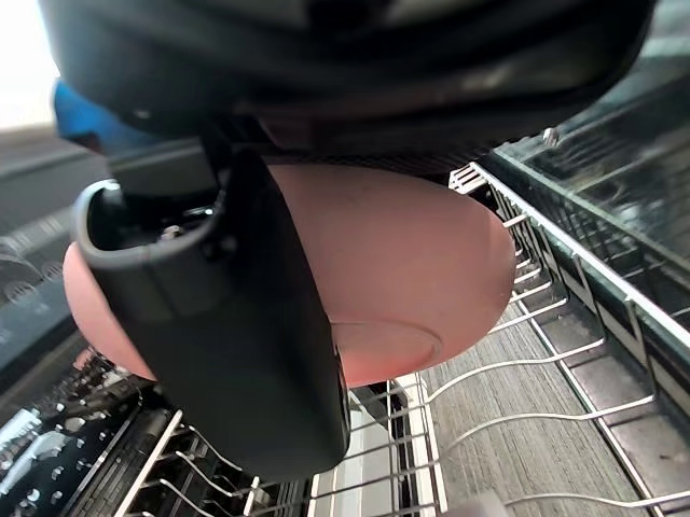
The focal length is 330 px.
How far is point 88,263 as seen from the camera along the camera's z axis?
0.153 ft

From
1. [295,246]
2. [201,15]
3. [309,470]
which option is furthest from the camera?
[309,470]

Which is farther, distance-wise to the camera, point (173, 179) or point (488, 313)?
point (488, 313)

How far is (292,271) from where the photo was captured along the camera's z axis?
5.9cm

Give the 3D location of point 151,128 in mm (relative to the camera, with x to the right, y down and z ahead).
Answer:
(-28, -19, 46)

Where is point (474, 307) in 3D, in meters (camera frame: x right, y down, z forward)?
(0.035, 0.012, 0.092)

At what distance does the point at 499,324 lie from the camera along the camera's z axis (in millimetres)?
284

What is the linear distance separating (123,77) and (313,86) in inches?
0.94

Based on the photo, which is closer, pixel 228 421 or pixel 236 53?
pixel 236 53

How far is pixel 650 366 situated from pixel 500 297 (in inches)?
5.89

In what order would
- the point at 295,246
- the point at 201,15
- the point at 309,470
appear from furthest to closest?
the point at 309,470 → the point at 295,246 → the point at 201,15

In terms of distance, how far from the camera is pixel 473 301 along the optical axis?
91mm

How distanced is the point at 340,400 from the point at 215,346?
1.55 inches

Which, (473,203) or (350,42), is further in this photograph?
(473,203)

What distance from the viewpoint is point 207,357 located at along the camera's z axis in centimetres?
5.6

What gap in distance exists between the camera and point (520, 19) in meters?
0.042

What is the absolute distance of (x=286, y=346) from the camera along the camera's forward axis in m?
0.060

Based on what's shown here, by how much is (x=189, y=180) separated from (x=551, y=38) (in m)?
0.054

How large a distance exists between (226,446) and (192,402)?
0.058 ft

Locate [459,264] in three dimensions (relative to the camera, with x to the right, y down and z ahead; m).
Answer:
(0.029, 0.000, 0.087)

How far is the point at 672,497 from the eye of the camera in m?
0.156

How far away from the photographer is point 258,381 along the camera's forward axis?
0.062 m

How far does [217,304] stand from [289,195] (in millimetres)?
32
